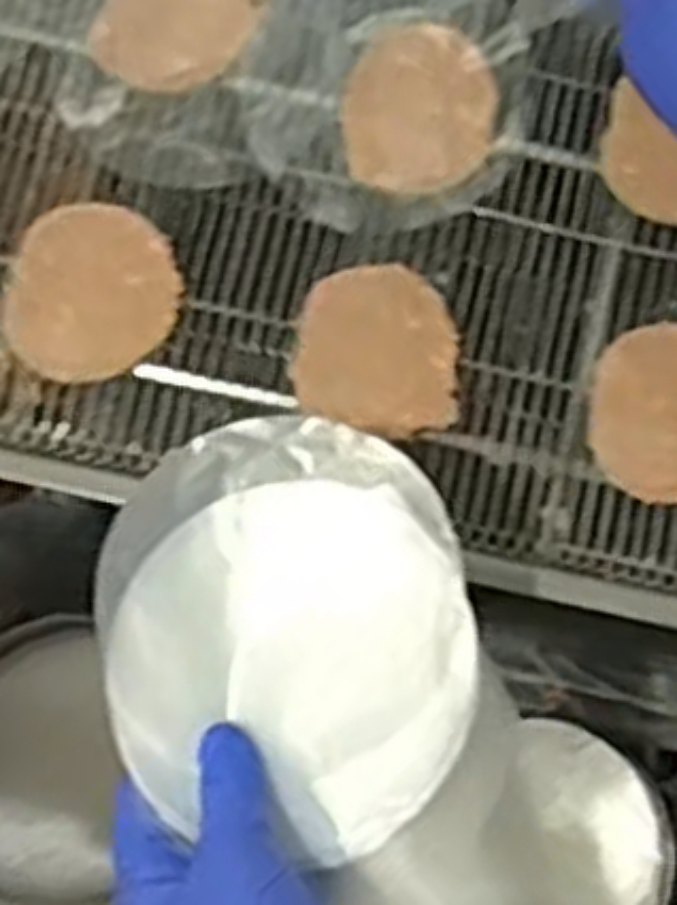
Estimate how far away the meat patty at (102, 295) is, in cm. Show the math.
Opposite edges: (1, 297), (182, 297)
Actual span ≈ 7.3 cm
Span in pixels = 182 − 1 = 181 px
Focal length ≈ 1490 px
Depth = focal length × actual span / span in pixels = 1490 × 7.3 / 181 = 60.1 cm
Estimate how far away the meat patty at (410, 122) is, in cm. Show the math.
Opposite edges: (419, 23), (419, 200)
Actual span ≈ 7.3 cm
Span in pixels = 200 − 23 = 177 px
Depth = focal length × actual span / span in pixels = 1490 × 7.3 / 177 = 61.5 cm
